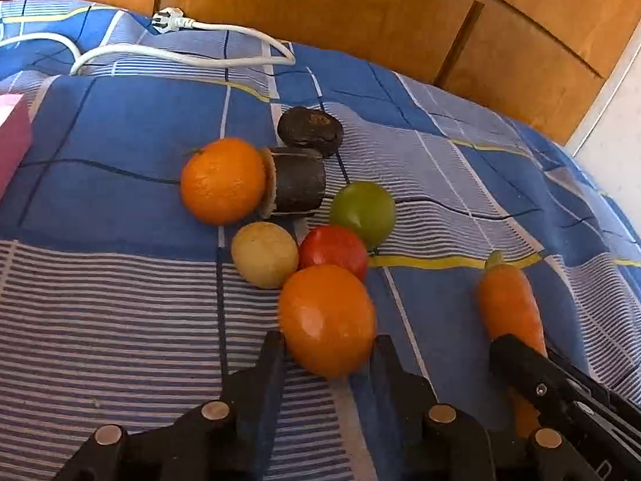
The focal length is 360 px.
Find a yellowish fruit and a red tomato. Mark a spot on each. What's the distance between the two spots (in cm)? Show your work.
Yellowish fruit: pixel (263, 250), depth: about 13.5 cm
Red tomato: pixel (328, 245), depth: about 14.2 cm
Gap in the image plane: about 2.5 cm
Depth gap = 14.2 - 13.5 = 0.7 cm
Distance = sqrt(gap in the image plane^2 + depth gap^2) = sqrt(2.5^2 + 0.7^2) = 2.6 cm
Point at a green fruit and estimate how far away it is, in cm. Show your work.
Position in the image: (363, 205)
Edge pixels: (338, 192), (392, 229)
Span in pixels = sqrt((392 - 338)^2 + (229 - 192)^2) = 65 px
Physical span: about 3.1 cm
Distance = focal length * physical span / span in pixels = 360 * 3.1 / 65 = 17.2 cm
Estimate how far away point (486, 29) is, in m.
0.398
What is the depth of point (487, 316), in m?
0.161
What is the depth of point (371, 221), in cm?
16.1
